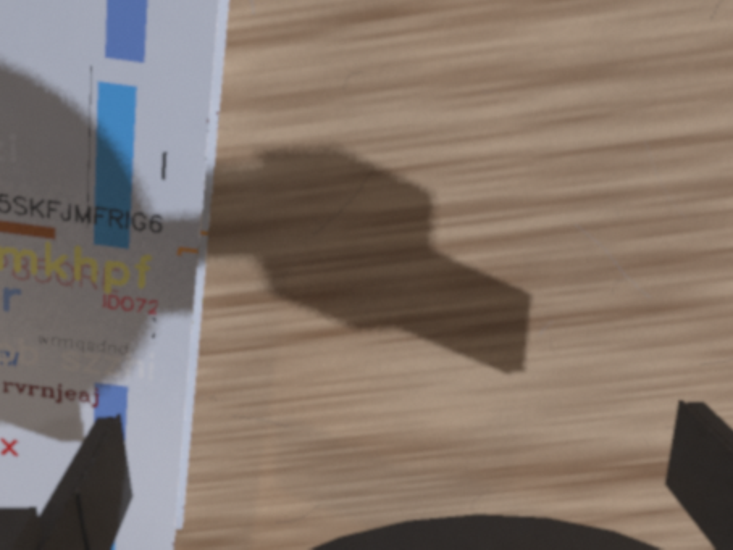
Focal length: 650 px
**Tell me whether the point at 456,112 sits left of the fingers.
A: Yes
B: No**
B

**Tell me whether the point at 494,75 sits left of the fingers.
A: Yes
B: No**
B

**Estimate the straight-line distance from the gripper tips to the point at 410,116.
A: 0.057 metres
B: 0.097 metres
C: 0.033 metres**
A

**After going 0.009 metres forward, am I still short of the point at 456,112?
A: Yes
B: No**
A

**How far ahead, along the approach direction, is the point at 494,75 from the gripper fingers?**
0.020 metres

